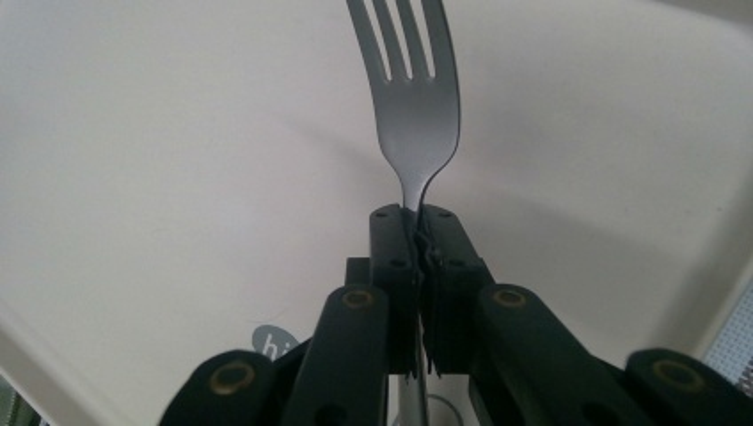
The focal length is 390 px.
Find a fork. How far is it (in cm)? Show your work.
Pixel: (416, 100)
Opposite edges: (376, 111), (457, 93)
Apparent size = √((457 - 376)² + (111 - 93)²) = 83 px
Actual size ≈ 2.1 cm
Depth = focal length × actual size / apparent size = 390 × 2.1 / 83 = 9.9 cm
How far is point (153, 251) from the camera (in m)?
0.182
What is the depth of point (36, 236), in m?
0.205
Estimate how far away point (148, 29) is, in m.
0.194
